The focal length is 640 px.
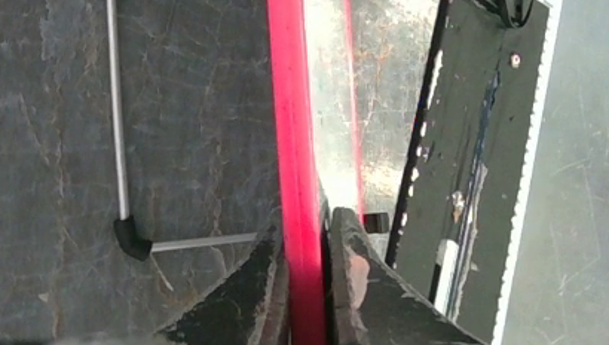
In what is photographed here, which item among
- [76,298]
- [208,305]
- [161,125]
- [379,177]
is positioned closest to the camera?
[208,305]

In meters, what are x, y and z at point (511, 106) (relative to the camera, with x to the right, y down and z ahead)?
(0.168, -0.054, 0.514)

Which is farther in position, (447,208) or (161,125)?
(447,208)

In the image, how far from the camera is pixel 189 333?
8.1 cm

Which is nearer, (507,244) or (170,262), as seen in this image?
(170,262)

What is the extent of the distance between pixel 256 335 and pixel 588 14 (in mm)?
587

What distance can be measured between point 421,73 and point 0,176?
11.21 inches

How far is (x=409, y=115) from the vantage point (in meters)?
0.455

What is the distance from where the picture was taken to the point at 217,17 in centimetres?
37.0

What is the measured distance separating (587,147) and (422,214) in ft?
0.691

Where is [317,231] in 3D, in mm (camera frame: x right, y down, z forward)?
(2, 10, 109)

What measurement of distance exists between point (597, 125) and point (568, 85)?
0.057 m

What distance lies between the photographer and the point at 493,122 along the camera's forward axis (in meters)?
0.501

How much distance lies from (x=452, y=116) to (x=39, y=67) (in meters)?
0.291

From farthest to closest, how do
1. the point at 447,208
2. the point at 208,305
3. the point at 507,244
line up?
the point at 507,244 → the point at 447,208 → the point at 208,305

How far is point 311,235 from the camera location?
0.108m

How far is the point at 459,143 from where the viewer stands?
483 mm

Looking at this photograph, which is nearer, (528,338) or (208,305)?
(208,305)

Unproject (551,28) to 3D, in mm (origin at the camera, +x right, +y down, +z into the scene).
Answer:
(214, -124, 543)

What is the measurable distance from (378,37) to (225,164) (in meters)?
0.144

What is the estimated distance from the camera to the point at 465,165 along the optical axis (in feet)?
1.595

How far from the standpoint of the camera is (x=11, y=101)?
0.311 meters

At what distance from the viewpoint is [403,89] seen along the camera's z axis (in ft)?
1.479
